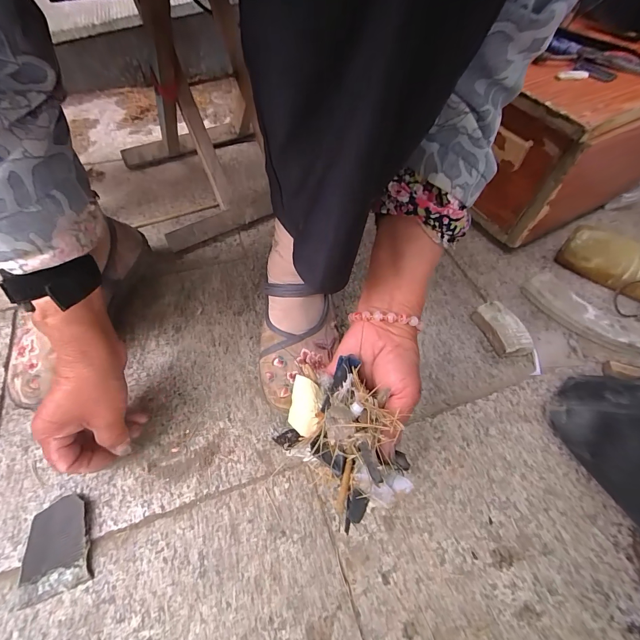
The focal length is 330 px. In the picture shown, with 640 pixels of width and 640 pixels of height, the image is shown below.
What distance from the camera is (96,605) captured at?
0.893ft

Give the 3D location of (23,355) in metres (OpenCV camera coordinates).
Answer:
(-0.315, 0.038, 0.348)

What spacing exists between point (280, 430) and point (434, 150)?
0.300 m

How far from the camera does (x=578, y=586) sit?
0.286m

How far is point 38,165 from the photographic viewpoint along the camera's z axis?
0.215 meters

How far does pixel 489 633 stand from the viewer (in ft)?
0.878

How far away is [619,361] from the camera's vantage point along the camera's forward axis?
1.385 feet

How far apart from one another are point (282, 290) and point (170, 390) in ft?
0.568

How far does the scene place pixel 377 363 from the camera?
0.273 meters

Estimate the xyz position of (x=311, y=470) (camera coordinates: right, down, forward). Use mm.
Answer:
(-9, 154, 336)

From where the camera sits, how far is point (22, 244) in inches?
8.89

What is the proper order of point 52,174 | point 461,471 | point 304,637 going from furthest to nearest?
1. point 461,471
2. point 304,637
3. point 52,174

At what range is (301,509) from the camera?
31.6 cm

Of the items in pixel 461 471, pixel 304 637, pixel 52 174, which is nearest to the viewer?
pixel 52 174

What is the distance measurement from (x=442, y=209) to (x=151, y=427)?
0.353 meters

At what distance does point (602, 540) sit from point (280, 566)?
301 millimetres

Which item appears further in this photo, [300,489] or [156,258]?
[156,258]

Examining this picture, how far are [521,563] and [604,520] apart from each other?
0.326 ft

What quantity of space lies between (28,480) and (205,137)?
1.502 feet

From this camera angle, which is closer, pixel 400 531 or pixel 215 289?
pixel 400 531

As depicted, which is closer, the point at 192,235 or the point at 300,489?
the point at 300,489

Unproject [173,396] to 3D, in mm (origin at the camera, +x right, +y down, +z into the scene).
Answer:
(-166, 87, 372)

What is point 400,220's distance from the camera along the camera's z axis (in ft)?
0.873
